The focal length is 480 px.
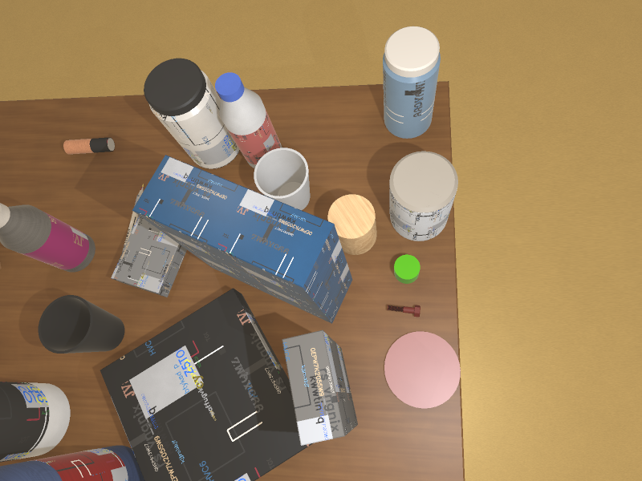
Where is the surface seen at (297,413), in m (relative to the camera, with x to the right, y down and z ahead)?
(-0.020, 0.147, 0.410)

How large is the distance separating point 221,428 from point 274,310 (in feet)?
0.501

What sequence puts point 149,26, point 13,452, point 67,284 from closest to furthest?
point 13,452, point 67,284, point 149,26

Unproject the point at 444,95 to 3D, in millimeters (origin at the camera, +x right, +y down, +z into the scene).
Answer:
(173, -204, 680)

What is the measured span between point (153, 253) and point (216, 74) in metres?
1.140

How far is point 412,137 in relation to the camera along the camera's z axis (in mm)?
658

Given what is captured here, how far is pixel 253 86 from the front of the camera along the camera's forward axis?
5.173 ft

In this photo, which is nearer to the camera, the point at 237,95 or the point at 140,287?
the point at 237,95

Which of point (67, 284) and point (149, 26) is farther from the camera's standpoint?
point (149, 26)

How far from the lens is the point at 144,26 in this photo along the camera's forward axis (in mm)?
1720

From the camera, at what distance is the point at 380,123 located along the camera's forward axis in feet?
2.231

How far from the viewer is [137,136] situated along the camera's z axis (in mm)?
730

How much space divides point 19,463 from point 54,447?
0.192 m

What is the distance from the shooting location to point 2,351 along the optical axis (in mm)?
654

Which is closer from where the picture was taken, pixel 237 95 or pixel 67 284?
pixel 237 95

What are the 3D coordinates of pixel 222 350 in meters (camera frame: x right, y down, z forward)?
(-0.116, 0.131, 0.572)

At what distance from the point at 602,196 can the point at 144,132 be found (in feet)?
3.881

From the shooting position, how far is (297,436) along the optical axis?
53.2 centimetres

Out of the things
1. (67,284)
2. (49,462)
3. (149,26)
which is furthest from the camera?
(149,26)

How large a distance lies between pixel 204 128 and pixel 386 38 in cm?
115.0

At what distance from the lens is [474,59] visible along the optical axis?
149.4 cm

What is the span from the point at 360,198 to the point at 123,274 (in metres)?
0.325

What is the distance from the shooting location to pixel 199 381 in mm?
565
